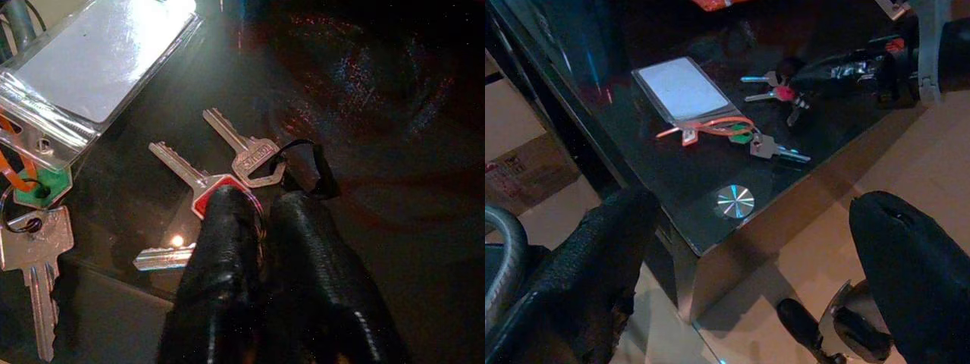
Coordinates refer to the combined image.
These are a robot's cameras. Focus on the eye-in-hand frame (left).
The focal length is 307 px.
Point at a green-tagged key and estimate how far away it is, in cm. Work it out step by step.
Location: (36, 251)
Edge pixels: (37, 210), (37, 348)
Span in pixels = 348 − 210 = 138 px
Physical span ≈ 4.8 cm
Depth = focal length × physical span / span in pixels = 307 × 4.8 / 138 = 10.7 cm
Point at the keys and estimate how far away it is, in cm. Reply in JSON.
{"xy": [252, 157], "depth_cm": 12.3}
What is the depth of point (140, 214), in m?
0.12
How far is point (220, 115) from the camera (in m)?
0.14
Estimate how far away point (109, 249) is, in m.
0.12
